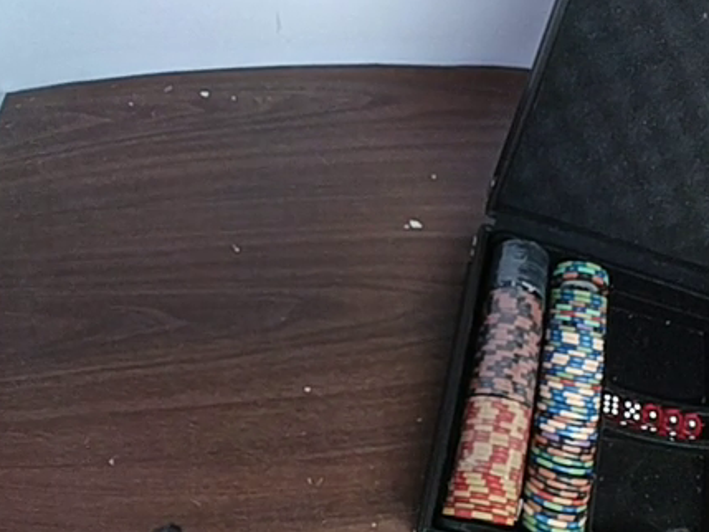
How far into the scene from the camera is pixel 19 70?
1.452 feet

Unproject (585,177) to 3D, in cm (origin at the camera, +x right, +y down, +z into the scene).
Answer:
(15.0, -5.9, 33.8)

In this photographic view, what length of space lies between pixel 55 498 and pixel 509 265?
31.9cm

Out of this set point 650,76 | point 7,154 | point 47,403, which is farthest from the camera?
point 7,154

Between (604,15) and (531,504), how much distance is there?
27.9 cm

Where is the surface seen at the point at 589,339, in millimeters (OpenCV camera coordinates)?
(142, 45, 314)

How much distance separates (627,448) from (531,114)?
22.4cm

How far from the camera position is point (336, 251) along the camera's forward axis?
1.256 feet

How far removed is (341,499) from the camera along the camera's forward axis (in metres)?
0.302

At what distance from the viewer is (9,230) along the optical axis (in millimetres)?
375

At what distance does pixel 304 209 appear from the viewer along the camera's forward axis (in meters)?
0.398

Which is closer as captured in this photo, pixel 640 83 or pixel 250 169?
pixel 640 83

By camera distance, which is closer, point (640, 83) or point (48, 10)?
point (640, 83)

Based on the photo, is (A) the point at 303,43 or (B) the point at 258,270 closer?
(B) the point at 258,270

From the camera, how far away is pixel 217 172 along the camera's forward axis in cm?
41.0

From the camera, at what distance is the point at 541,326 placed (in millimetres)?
334

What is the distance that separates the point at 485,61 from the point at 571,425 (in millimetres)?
349

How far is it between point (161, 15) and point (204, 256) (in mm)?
218

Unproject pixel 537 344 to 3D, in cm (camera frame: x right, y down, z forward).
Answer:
(10.8, 4.7, 31.5)

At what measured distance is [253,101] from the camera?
17.67 inches

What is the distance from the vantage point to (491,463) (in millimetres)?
274

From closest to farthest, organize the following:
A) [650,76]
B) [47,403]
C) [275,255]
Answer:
[650,76]
[47,403]
[275,255]

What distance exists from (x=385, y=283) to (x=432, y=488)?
0.472 ft
